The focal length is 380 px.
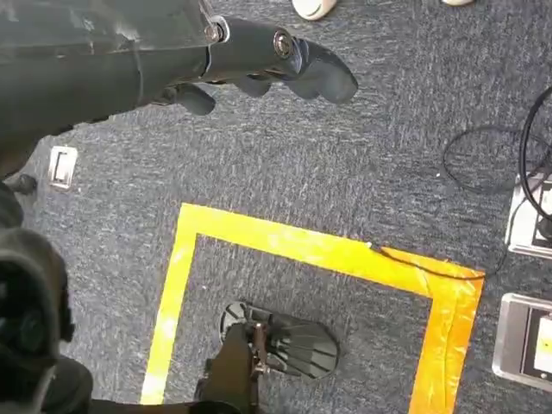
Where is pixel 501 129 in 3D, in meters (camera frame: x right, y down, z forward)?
(0.369, -0.127, 0.628)

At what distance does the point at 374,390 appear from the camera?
0.652 m

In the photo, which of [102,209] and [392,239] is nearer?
[392,239]

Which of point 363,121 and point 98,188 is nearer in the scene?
point 363,121

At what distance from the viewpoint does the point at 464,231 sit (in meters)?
0.632

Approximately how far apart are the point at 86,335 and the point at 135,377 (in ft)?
0.652

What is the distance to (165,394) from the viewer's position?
836 mm

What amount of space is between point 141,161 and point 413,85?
0.659 m

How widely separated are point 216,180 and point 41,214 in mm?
636

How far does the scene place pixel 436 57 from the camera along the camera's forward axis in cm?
68.5

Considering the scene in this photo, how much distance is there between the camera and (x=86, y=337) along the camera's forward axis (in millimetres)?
964

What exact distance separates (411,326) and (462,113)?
14.78 inches

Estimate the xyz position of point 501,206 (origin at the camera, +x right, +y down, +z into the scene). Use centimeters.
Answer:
(36.2, -0.1, 61.5)

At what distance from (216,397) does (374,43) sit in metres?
0.676

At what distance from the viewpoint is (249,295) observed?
0.775 metres

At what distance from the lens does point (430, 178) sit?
665 millimetres

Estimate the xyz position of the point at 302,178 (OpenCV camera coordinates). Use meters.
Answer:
(0.052, -0.059, 0.765)

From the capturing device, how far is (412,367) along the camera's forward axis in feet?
2.083

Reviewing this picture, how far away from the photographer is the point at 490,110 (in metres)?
0.639

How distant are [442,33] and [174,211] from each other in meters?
0.664
